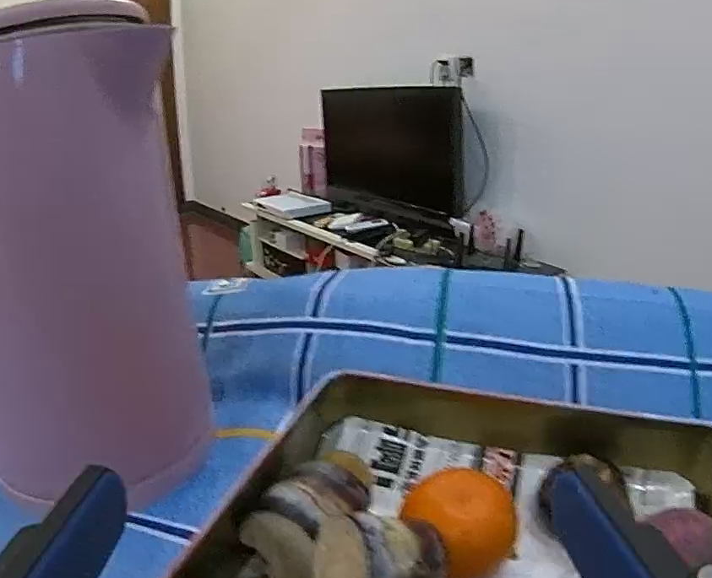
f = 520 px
(1) Okay, the surface at (16,80) versus the blue checked cloth at (520,327): which one's closer to the camera? Tell me briefly.
Solution: The surface at (16,80) is the nearer one.
(2) Okay, the surface at (291,529) versus the surface at (681,294): which one's closer to the camera? Tell me briefly.
Solution: The surface at (291,529) is the nearer one.
(3) Okay, the purple kettle at (56,270) versus the surface at (277,91): which one's closer to the camera? Tell me briefly.
Solution: The purple kettle at (56,270) is the nearer one.
(4) Okay, the surface at (142,299) versus the surface at (587,478): which one's closer to the camera? Tell me briefly.
Solution: The surface at (587,478) is the nearer one.
(5) I need to know if the surface at (252,515) is closer than 30 centimeters to the camera.
Solution: yes
(6) Kindly provide the distance between the purple kettle at (56,270) and the surface at (291,529). Tell me briefly.
Solution: Estimated: 13.4 centimeters.
